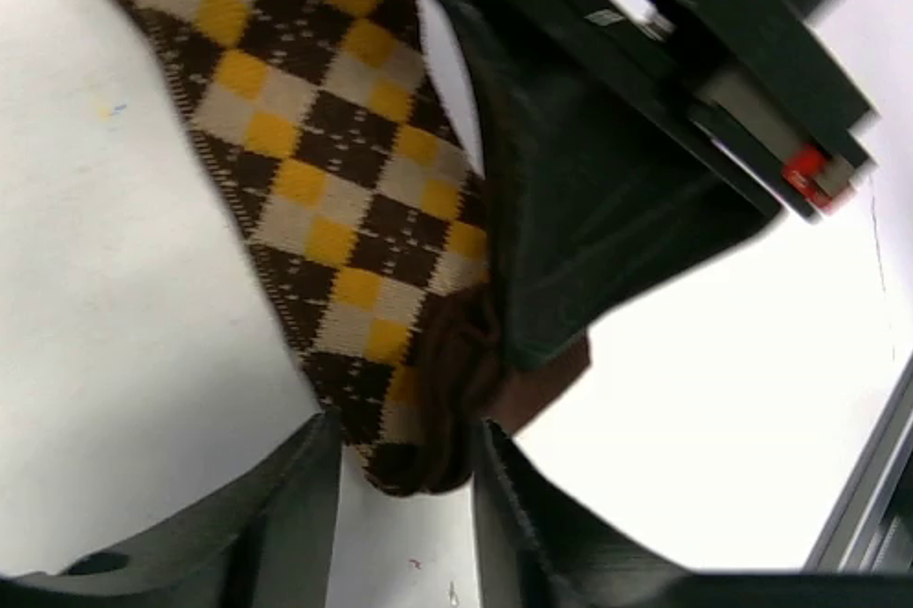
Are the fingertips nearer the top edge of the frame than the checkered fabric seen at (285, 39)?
no
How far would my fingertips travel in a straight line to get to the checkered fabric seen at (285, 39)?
10.7 cm
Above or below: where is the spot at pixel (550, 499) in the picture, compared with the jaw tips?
below
